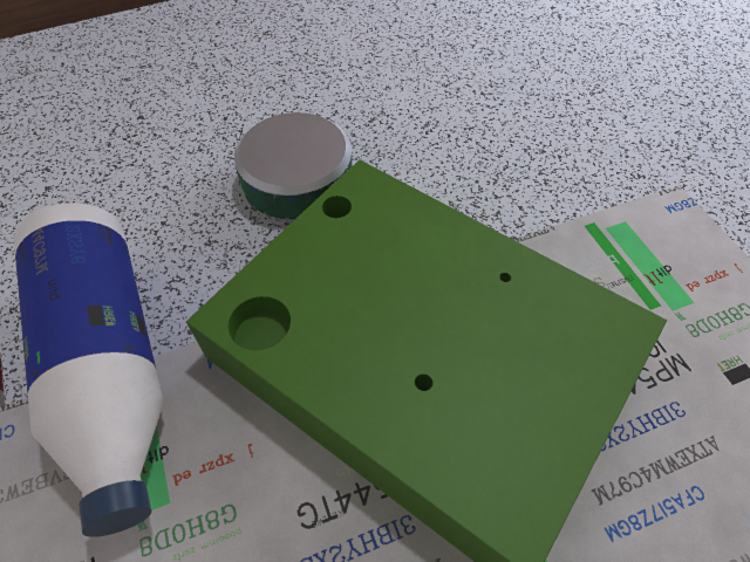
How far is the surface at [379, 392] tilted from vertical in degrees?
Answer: 90
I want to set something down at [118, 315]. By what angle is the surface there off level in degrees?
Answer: 50
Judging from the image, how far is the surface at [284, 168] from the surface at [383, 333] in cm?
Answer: 15.3
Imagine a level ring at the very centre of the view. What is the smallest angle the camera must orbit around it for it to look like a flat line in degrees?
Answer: 56
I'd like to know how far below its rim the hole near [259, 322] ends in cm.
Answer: 1.7
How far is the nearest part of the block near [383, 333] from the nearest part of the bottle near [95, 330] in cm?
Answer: 2.4
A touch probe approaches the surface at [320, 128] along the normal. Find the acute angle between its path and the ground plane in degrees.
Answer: 90
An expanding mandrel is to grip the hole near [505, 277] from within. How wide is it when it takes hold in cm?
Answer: 0.7
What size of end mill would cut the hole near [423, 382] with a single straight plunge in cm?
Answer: 1.0
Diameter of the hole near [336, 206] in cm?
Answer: 1.9
